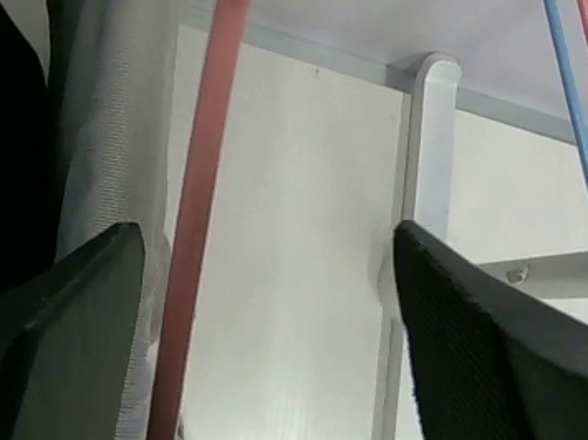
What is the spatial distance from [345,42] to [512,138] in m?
0.17

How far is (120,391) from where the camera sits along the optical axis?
13.4 centimetres

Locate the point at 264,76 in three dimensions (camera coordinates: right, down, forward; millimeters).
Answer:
(-23, -110, 488)

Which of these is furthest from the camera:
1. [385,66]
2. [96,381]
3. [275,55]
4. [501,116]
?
[501,116]

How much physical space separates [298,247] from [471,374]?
381mm

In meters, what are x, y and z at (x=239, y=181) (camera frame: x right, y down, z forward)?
(-0.040, -0.029, 0.469)

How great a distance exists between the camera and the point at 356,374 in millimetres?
479

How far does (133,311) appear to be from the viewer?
14.4 cm

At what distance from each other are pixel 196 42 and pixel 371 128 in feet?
0.51

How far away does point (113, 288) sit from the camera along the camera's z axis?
0.416 ft

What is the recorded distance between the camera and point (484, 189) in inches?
21.57

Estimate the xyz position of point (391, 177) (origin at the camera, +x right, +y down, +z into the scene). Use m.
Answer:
(0.077, -0.034, 0.515)

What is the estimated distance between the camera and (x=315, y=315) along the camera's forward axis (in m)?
0.47

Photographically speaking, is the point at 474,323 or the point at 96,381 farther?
the point at 96,381

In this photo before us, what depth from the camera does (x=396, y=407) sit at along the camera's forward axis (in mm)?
469

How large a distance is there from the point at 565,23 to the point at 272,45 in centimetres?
21.4

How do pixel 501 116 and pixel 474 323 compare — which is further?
pixel 501 116

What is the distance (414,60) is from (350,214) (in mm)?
143

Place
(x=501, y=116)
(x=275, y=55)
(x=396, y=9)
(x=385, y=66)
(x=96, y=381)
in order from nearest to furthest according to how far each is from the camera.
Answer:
1. (x=96, y=381)
2. (x=396, y=9)
3. (x=275, y=55)
4. (x=385, y=66)
5. (x=501, y=116)

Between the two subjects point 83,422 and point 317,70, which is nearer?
point 83,422

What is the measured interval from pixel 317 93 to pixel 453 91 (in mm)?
113

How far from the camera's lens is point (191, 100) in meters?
0.46

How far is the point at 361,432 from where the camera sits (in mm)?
474
